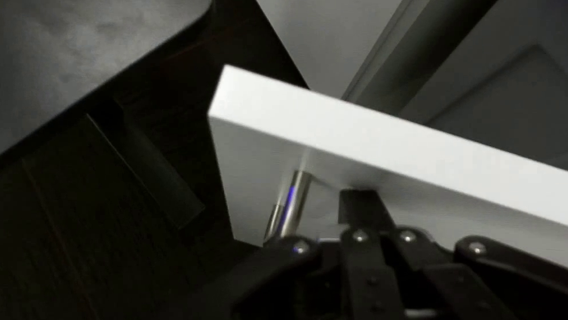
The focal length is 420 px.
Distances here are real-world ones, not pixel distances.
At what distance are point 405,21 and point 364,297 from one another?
1.749 feet

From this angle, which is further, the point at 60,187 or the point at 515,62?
the point at 60,187

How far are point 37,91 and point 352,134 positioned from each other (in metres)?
0.154

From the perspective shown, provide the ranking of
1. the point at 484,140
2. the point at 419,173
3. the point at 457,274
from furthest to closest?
the point at 484,140 → the point at 419,173 → the point at 457,274

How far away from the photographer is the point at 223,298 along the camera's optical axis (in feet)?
0.320

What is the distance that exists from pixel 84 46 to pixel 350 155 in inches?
5.88

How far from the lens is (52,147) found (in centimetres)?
93.5

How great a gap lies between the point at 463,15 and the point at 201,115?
0.637 meters

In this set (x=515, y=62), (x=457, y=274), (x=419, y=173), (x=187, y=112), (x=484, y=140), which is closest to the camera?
(x=457, y=274)

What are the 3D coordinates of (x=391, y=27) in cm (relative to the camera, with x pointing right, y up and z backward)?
(14.8, 18.2, -58.7)

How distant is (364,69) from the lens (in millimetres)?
732

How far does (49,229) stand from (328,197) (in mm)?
887

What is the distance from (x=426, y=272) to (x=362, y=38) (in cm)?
59.7

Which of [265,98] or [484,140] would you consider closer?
[265,98]

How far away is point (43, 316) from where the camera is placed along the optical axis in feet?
2.791

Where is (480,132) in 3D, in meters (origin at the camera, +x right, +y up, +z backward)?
(0.290, 0.041, -0.626)

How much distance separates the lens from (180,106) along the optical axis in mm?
1014

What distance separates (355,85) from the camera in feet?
2.635

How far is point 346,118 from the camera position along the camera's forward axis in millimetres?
144

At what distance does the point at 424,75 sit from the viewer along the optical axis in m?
0.767

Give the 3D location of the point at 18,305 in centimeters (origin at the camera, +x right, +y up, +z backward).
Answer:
(-54.0, -29.7, -84.9)

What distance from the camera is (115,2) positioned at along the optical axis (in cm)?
21.7

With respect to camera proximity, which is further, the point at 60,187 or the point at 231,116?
the point at 60,187
